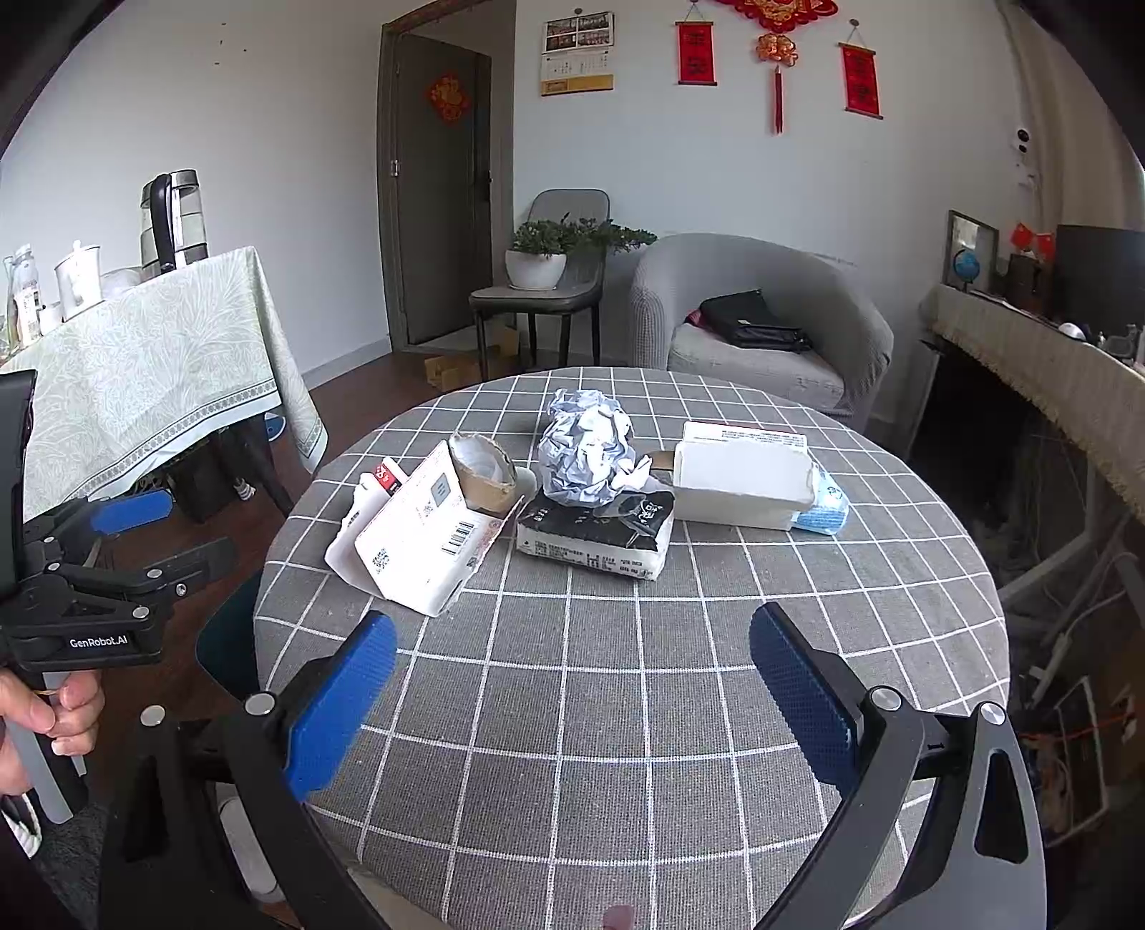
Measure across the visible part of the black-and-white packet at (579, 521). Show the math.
Actual size ~ 7.4 cm
Edge pixels: (522, 512), (670, 537)
Size in pixels = sqrt((670 - 522)**2 + (537 - 512)**2) = 150 px
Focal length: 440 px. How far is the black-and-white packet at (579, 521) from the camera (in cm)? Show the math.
Depth = focal length * actual size / size in pixels = 440 * 7.4 / 150 = 21.7 cm
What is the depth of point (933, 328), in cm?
110.8
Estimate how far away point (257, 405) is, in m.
0.590
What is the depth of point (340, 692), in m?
0.075
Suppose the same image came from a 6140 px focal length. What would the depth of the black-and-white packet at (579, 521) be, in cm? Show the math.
Depth = focal length * actual size / size in pixels = 6140 * 7.4 / 150 = 302.9 cm
